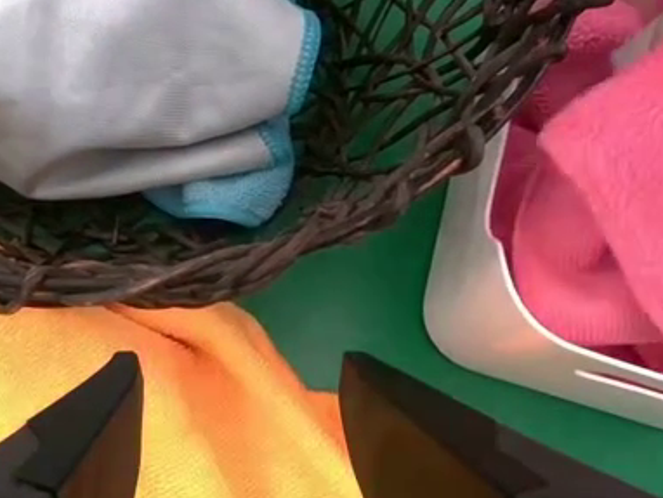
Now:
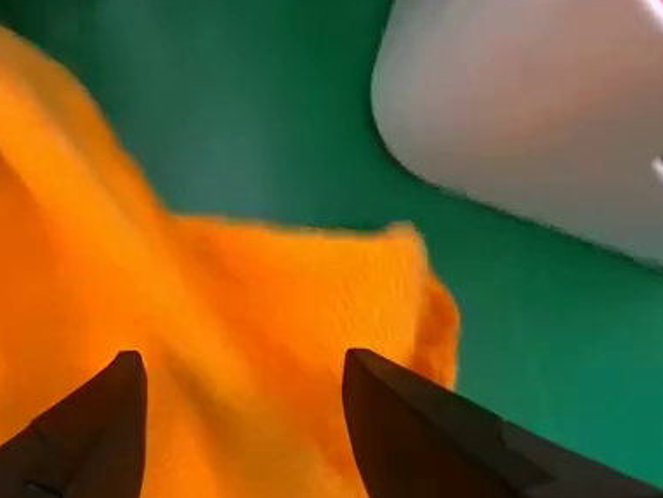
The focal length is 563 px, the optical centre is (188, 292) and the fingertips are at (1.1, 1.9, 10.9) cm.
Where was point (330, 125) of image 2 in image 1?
[399, 330]
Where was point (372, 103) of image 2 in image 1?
[423, 317]
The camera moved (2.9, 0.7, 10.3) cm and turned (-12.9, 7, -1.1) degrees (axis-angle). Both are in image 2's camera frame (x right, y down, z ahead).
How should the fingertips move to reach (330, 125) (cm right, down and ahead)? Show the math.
Match in image 1: (399, 330)
Lens distortion: small
Corrected for the turn = (399, 330) rotated by (12.9, -7, 1.1) degrees = (325, 207)
Parallax in y = 207 − 125 = 82 px
Pixels from centre = 207 − 292 = -85 px
Depth = (focal length × move down − pixels from centre × move ahead) ÷ parallax = (563 × 0.7 − (-85) × 10.3) ÷ 82 = (394.1 − (-875.5)) ÷ 82 = 1269.6 ÷ 82 = 15.5 cm
Right of the camera = (x − centre x) × depth ÷ focal length = (330 − 188) × 15.5 ÷ 563 = 3.9 cm
Down from the camera = (y − centre y) × depth ÷ focal length = (125 − 292) × 15.5 ÷ 563 = -4.6 cm
From the fingertips = (right, down, depth) − fingertips = (3.9, -4.6, 15.5) − (1.1, 1.9, 10.9) = (2.8, -6.5, 4.6) cm
Between the fingers? no
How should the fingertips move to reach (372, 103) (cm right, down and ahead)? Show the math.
Match in image 1: (423, 317)
Lens distortion: small
Corrected for the turn = (423, 317) rotated by (12.9, -7, 1.1) degrees = (349, 194)
Parallax in y = 194 − 103 = 91 px
Pixels from centre = 194 − 292 = -98 px
Depth = (focal length × move down − pixels from centre × move ahead) ÷ parallax = (563 × 0.7 − (-98) × 10.3) ÷ 91 = (394.1 − (-1009.4)) ÷ 91 = 1403.5 ÷ 91 = 15.4 cm
Right of the camera = (x − centre x) × depth ÷ focal length = (372 − 188) × 15.4 ÷ 563 = 5.0 cm
Down from the camera = (y − centre y) × depth ÷ focal length = (103 − 292) × 15.4 ÷ 563 = -5.2 cm
From the fingertips = (right, down, depth) − fingertips = (5.0, -5.2, 15.4) − (1.1, 1.9, 10.9) = (3.9, -7.1, 4.5) cm
Between the fingers? no
